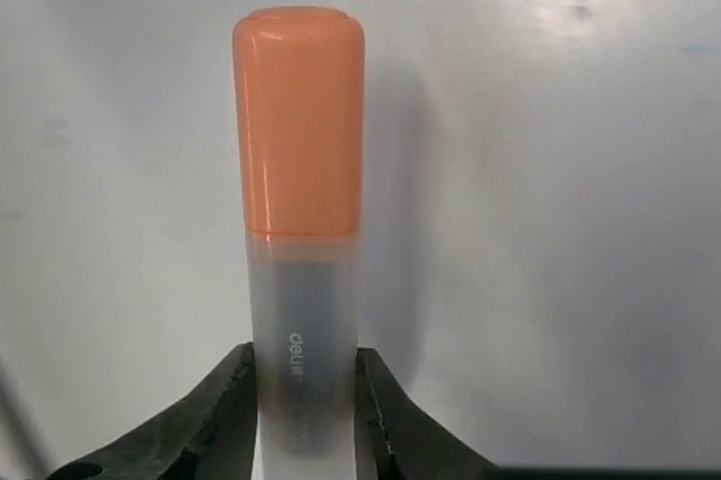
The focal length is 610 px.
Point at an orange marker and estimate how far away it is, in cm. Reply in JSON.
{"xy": [296, 54], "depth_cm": 10.8}
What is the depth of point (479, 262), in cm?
15.5
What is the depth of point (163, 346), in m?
0.200
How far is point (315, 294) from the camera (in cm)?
13.1
